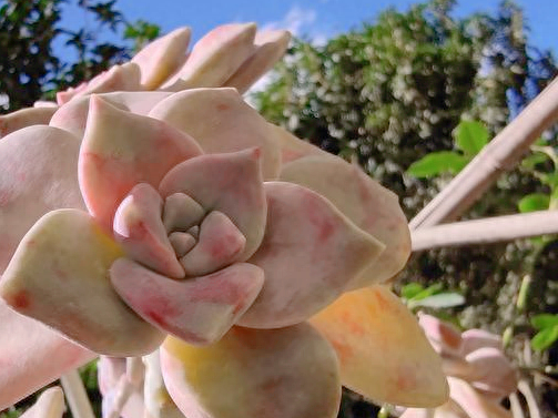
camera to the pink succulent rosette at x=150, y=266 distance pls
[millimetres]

about 232mm

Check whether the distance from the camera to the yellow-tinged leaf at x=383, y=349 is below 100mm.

no

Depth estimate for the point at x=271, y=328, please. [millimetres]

about 233mm

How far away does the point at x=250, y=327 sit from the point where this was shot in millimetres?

about 234mm

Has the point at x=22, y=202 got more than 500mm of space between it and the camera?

no

